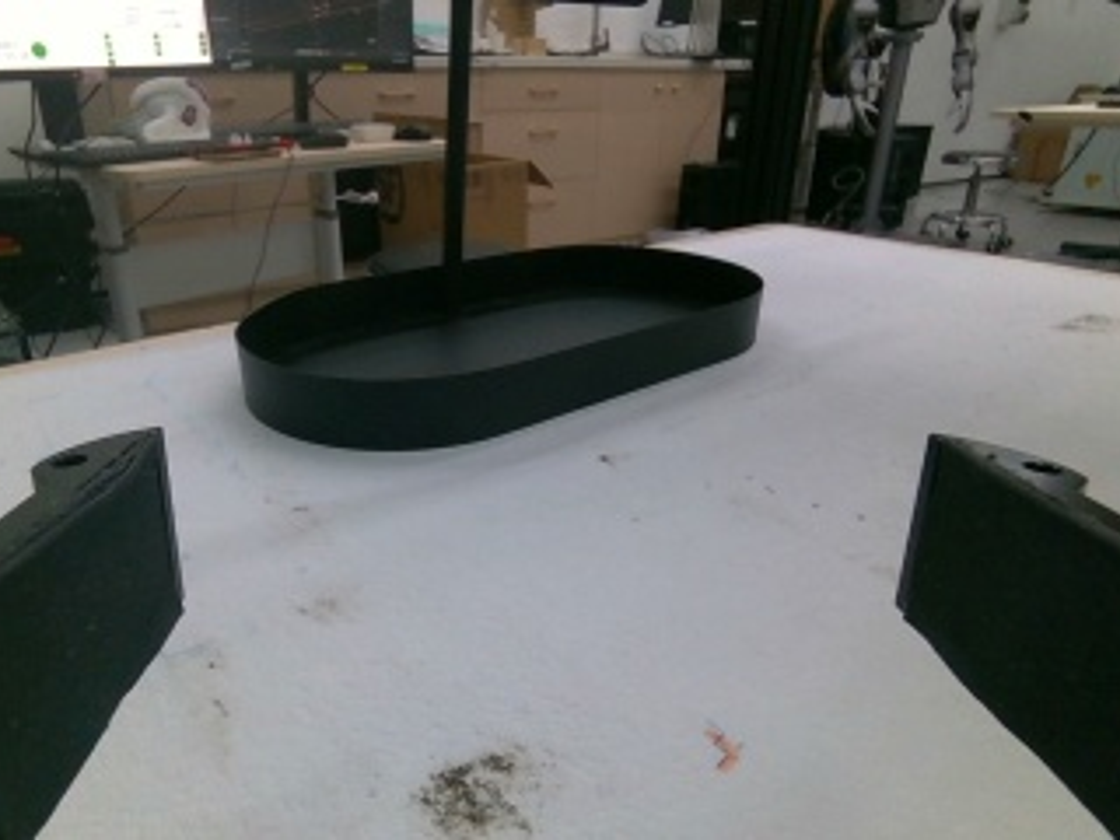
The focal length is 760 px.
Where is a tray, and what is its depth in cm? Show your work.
Location: (432, 358)
Edges: (247, 389), (758, 302)
Size in the image = √((758 − 247)² + (389 − 302)²) = 518 px
Real size ≈ 25.9 cm
Distance from the camera = focal length × real size ÷ size in the image = 760 × 25.9 ÷ 518 = 38.0 cm
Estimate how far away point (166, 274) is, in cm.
154.8
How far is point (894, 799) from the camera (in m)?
0.158
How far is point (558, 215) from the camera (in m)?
2.313
